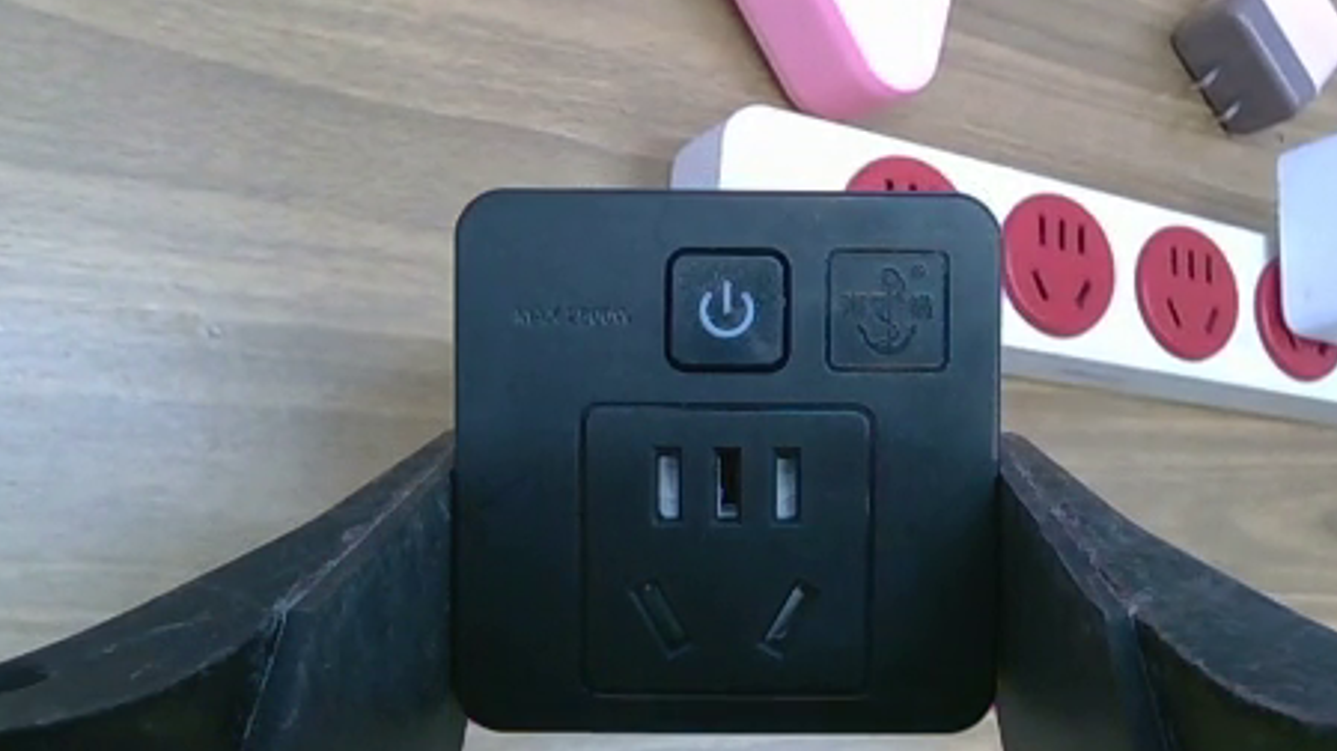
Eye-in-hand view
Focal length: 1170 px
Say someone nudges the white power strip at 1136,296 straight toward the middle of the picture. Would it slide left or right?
left
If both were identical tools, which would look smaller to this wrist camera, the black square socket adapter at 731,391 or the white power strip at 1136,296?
the white power strip
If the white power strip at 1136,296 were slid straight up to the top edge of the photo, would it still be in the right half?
yes
